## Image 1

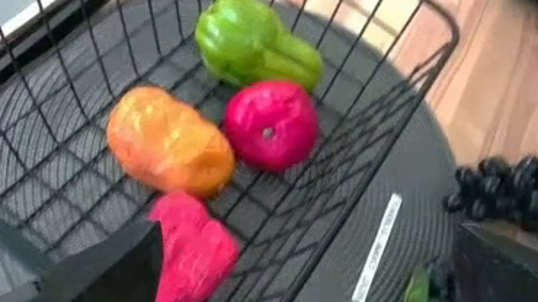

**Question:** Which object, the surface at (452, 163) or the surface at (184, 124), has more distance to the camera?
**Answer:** the surface at (452, 163)

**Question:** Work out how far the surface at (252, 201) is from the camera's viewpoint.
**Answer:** 35.0 centimeters

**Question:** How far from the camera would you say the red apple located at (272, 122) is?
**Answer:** 32.5 centimeters

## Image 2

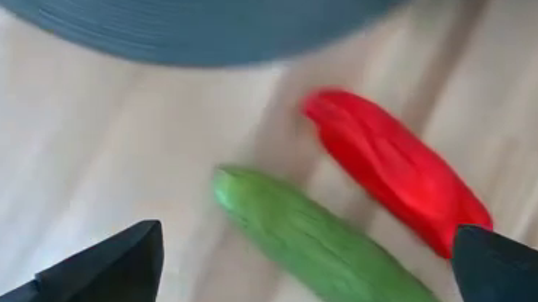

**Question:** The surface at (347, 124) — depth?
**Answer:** 23.8 centimeters

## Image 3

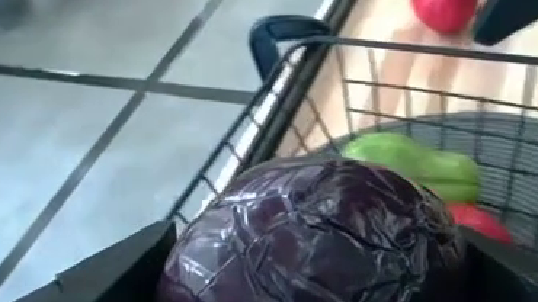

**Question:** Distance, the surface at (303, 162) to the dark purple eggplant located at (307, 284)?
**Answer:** 2.6 centimeters

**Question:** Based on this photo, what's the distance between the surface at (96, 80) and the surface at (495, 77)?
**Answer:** 212.6 centimeters

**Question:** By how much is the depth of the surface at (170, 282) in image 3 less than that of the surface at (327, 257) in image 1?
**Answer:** 26.1 centimeters

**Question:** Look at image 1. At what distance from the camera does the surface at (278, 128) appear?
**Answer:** 32.5 centimeters

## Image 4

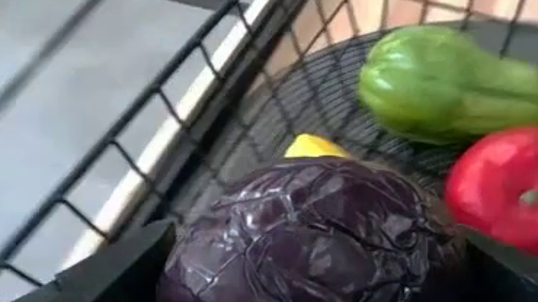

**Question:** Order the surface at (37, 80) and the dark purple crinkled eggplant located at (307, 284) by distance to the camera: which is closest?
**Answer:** the dark purple crinkled eggplant located at (307, 284)

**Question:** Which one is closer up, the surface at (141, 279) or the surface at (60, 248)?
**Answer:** the surface at (141, 279)

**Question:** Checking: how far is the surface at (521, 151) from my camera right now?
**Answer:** 21.4 centimeters

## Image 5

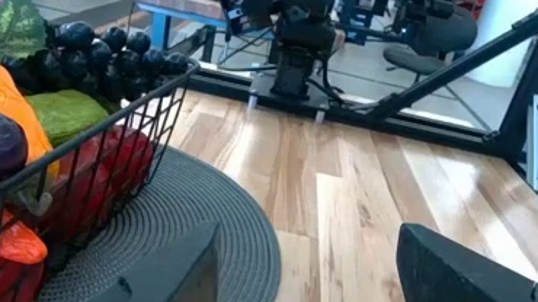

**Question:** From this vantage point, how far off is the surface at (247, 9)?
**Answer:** 66.5 centimeters

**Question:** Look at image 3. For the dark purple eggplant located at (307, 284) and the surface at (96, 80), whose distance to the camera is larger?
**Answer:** the surface at (96, 80)

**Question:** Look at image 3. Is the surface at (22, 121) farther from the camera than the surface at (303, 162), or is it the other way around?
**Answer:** the surface at (22, 121)

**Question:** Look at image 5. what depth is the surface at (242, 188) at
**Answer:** 47.6 centimeters

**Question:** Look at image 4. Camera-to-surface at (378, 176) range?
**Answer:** 8.8 centimeters

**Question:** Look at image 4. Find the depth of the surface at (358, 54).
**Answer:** 34.3 centimeters

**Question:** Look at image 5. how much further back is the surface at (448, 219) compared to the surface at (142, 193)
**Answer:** 7.6 centimeters

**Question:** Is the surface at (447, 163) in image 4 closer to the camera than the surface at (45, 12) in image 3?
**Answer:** yes

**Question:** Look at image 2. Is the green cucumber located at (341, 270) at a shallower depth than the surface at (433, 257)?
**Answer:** yes

